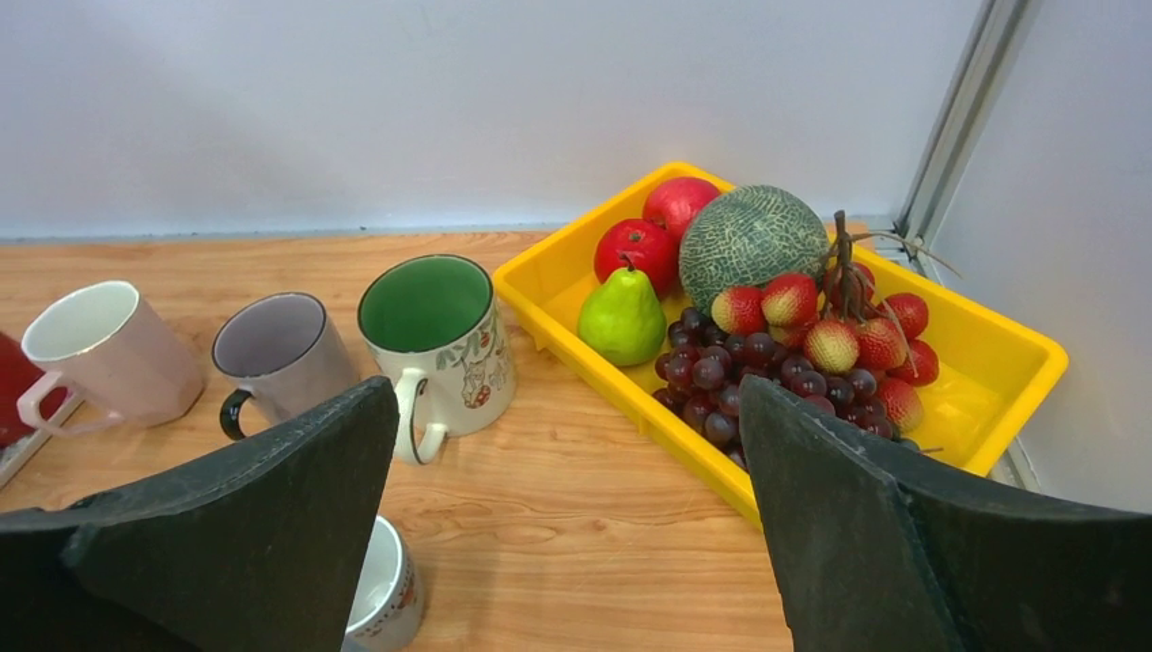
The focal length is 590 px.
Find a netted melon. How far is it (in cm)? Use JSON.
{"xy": [751, 245], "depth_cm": 43.3}
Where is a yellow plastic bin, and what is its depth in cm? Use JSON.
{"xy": [1005, 367], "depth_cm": 42.8}
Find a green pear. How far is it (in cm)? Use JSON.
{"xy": [622, 315], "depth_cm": 45.9}
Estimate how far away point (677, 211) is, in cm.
53.9
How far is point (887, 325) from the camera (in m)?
0.40
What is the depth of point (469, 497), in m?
0.44
